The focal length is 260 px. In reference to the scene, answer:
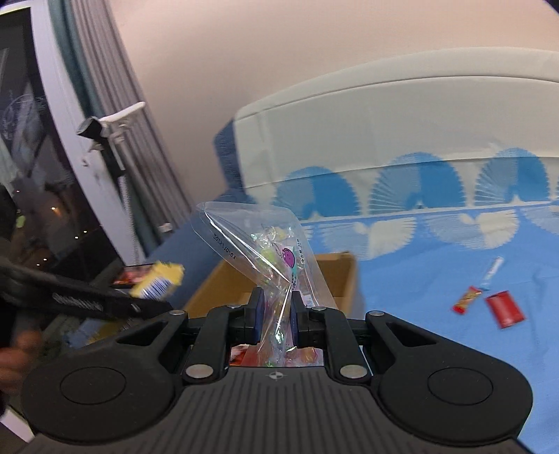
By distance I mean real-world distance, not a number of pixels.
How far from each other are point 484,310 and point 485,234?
0.744 ft

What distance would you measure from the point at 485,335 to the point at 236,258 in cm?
42.1

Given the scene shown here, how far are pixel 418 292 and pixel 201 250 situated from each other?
20.03 inches

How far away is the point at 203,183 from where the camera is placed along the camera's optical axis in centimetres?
116.3

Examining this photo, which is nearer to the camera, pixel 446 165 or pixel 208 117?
pixel 446 165

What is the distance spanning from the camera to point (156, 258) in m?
0.613

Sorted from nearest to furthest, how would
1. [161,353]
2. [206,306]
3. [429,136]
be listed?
1. [161,353]
2. [206,306]
3. [429,136]

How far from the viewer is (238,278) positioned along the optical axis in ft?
1.899

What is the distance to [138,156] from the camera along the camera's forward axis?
0.971m

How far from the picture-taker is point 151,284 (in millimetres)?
229

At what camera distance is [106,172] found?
3.365 feet

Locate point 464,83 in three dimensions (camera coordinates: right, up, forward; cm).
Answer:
(46.5, 37.3, 44.0)

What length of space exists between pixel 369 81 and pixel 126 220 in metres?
1.190

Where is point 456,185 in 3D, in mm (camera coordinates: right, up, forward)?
(466, 126, 551)

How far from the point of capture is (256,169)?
2.531 ft

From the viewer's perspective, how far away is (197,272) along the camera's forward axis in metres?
0.600

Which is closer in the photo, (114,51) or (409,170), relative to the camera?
(409,170)

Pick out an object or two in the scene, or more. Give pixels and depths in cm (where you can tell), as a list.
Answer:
- red packet (505,309)
- blue sheet (501,346)
- pale stick (493,271): 38.5 cm
